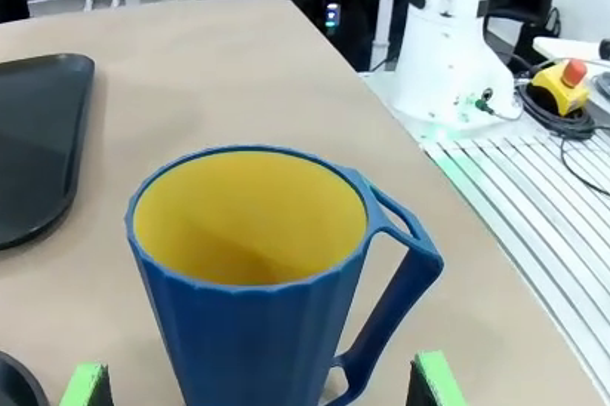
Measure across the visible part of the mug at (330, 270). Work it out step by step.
Actual span: about 9.7 cm
Opposite edges: (160, 330), (428, 236)
Span in pixels = sqrt((428 - 160)^2 + (330 - 236)^2) = 284 px
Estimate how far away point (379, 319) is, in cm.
20.9
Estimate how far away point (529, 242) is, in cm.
54.9
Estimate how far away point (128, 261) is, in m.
0.318
